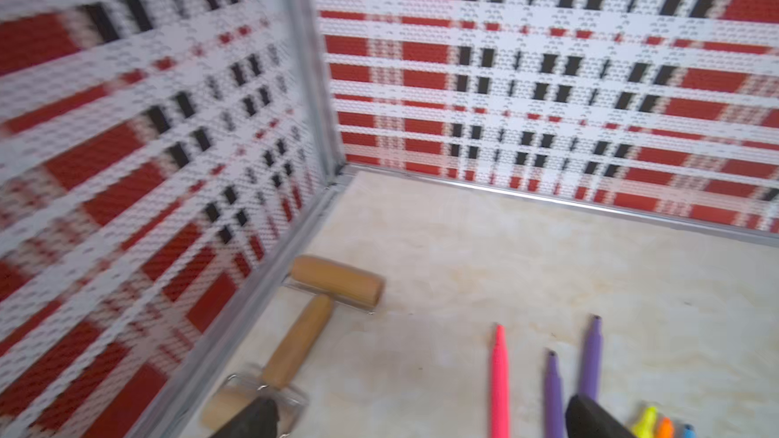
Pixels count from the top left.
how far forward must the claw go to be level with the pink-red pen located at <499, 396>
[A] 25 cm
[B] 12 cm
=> B
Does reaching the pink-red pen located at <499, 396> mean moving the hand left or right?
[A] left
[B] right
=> B
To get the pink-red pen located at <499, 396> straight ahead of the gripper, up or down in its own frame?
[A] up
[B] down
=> B
